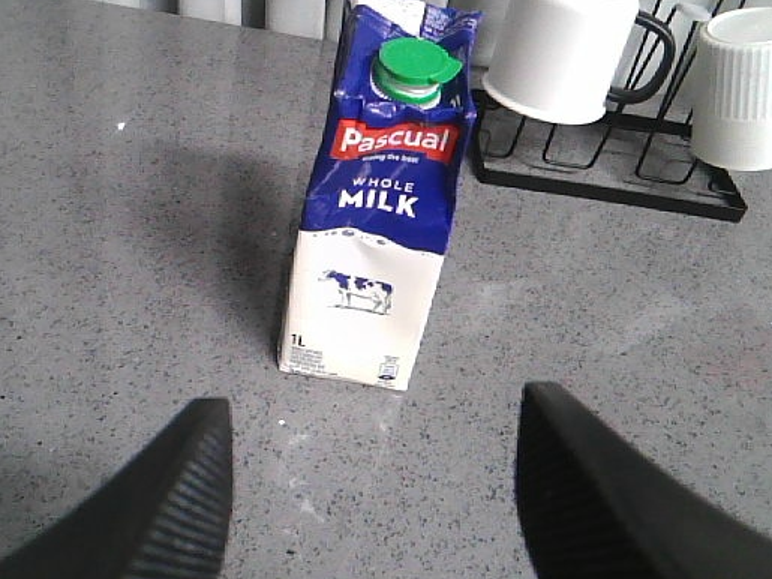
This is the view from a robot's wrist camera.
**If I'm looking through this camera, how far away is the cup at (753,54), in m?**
0.51

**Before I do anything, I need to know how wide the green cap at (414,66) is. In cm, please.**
3

